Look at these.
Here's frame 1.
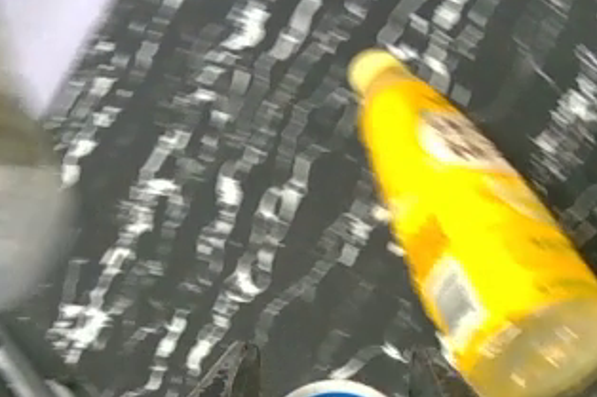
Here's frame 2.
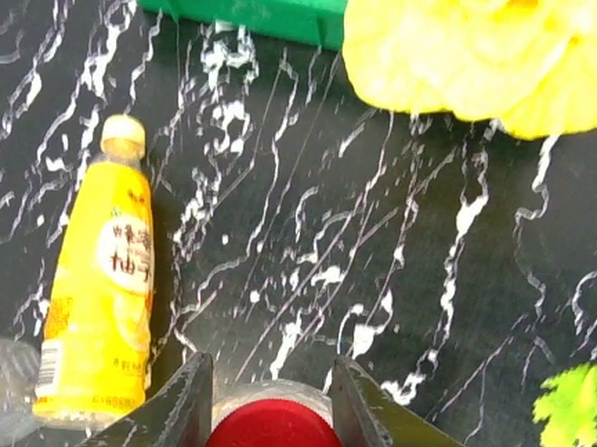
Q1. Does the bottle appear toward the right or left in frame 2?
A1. left

